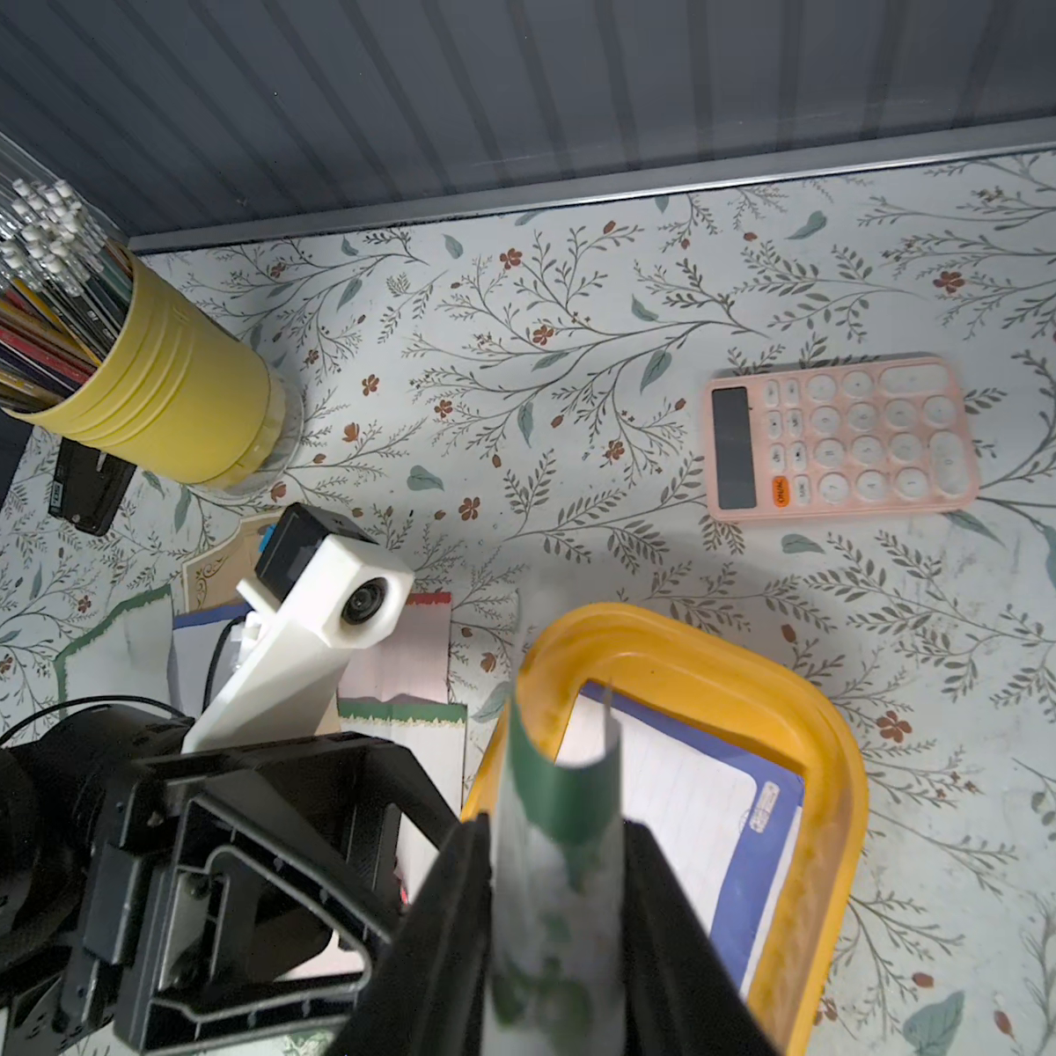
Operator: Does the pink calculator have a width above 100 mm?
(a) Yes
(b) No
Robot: (b)
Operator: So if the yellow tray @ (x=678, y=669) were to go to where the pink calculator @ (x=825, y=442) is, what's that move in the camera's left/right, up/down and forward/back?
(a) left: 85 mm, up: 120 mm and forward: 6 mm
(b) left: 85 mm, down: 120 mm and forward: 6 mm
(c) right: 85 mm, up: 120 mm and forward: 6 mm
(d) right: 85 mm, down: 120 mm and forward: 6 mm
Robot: (c)
